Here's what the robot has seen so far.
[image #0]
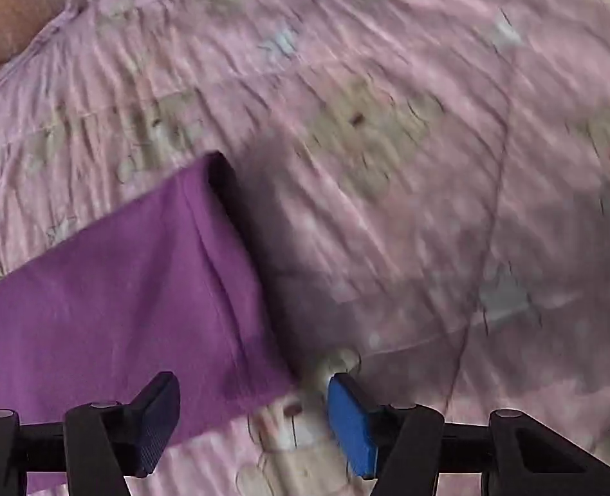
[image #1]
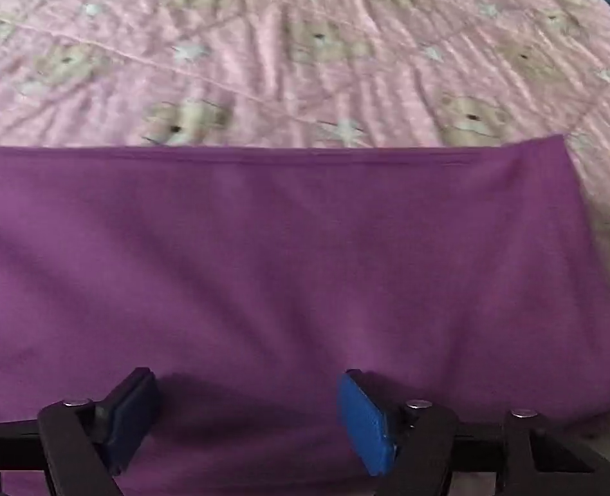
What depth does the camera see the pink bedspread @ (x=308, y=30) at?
0.320m.
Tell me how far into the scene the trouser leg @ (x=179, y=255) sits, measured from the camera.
0.181m.
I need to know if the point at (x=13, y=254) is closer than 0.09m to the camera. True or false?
False.
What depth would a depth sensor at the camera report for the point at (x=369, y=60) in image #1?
0.302m.
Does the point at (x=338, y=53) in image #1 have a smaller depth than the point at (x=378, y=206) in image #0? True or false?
False.
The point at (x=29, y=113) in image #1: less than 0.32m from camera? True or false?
True.
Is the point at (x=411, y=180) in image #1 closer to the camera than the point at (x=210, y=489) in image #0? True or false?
False.
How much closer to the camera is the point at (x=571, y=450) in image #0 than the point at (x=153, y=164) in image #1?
0.127m.
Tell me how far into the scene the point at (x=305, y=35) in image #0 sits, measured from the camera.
0.246m.
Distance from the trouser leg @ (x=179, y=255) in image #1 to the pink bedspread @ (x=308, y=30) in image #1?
0.217m.
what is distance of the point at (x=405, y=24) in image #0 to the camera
0.220m.
